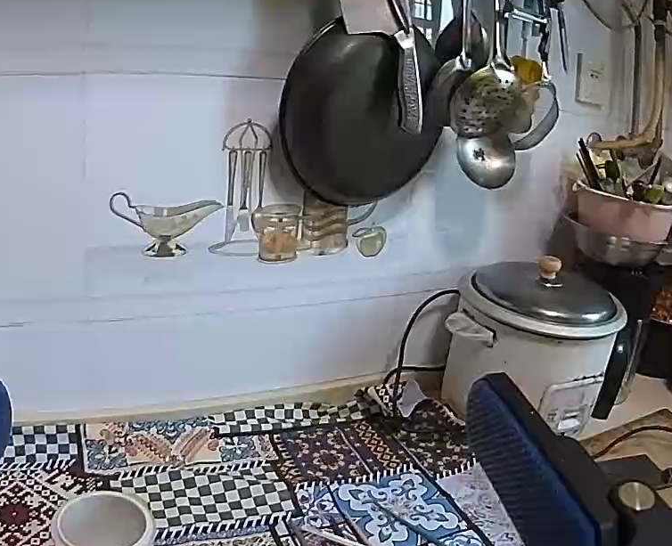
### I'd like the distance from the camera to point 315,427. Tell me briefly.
The camera is separated from point 315,427 by 759 mm.

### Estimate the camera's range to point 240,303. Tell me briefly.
The estimated depth of point 240,303 from the camera is 694 mm.

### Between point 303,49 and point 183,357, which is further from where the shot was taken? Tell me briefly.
Out of point 183,357 and point 303,49, the one further from the camera is point 183,357.

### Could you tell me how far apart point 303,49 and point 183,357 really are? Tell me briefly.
Measured in 3D, the distance from point 303,49 to point 183,357 is 407 mm.

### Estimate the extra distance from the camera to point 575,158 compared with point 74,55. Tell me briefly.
Compared with point 74,55, point 575,158 is farther from the lens by 415 mm.

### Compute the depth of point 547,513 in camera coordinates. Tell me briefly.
The depth of point 547,513 is 85 mm.

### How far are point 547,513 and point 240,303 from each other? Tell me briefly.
As the crow flies, point 547,513 to point 240,303 is 629 mm.

